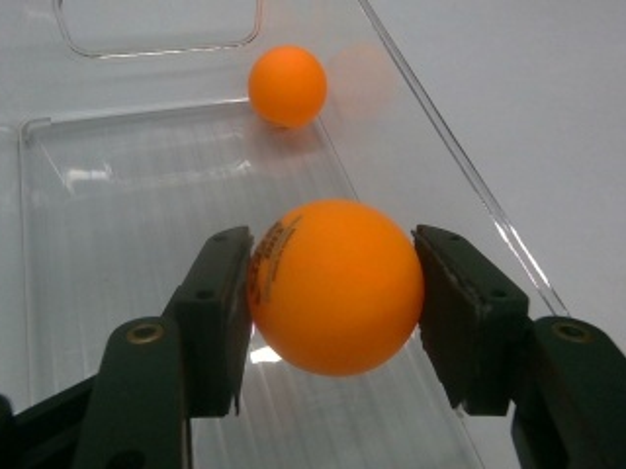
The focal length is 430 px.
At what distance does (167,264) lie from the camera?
0.182 m

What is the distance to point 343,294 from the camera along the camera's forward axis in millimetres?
72

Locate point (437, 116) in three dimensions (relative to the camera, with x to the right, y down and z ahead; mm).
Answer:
(76, -73, 265)

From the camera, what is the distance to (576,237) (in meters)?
0.239

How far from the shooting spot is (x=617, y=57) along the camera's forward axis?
33.9cm

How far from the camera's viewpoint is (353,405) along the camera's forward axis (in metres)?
0.170

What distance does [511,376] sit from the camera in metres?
0.074

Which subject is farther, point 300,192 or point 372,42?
point 372,42

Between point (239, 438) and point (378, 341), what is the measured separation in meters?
0.104

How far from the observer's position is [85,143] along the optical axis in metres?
0.204

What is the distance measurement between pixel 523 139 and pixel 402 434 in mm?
197

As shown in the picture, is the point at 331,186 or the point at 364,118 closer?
the point at 331,186

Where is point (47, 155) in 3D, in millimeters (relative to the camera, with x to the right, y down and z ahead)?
(-127, -38, 196)

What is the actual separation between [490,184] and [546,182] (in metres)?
0.038

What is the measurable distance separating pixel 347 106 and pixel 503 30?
0.539ft

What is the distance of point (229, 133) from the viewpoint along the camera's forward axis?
225 millimetres
